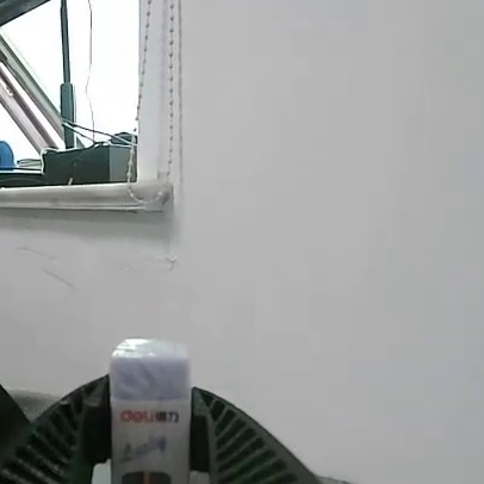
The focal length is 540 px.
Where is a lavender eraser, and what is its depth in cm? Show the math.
Position in the image: (149, 478)
Edges: (111, 455), (188, 455)
Span in pixels = 188 - 111 = 77 px
Real span ≈ 1.7 cm
Depth = focal length * real span / span in pixels = 540 * 1.7 / 77 = 11.9 cm
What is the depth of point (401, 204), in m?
0.428
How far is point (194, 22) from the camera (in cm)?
56.3
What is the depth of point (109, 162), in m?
0.767
